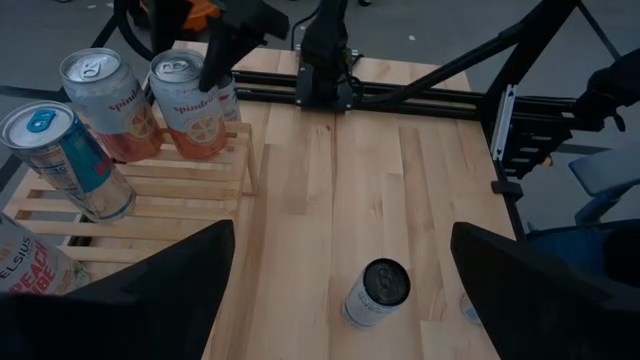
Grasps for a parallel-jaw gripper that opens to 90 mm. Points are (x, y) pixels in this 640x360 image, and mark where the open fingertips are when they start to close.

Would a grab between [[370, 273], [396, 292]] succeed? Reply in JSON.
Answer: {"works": false, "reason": "too_narrow"}

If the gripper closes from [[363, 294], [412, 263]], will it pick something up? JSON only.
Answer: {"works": false, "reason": "finger_hits_object"}

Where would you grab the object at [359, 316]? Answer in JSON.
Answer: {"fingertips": [[356, 266], [404, 313]]}

